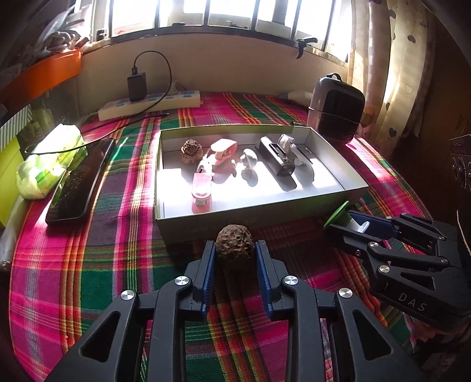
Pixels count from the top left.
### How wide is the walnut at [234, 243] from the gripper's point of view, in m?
Something like 0.024m.

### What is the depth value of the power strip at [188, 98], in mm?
The camera is 353mm from the power strip at [188, 98].

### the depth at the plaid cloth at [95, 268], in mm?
Roughly 119mm from the viewpoint.

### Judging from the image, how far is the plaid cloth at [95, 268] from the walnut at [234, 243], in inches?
Roughly 5.1in in a straight line.

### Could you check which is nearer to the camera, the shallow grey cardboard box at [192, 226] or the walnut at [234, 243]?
I'd say the walnut.

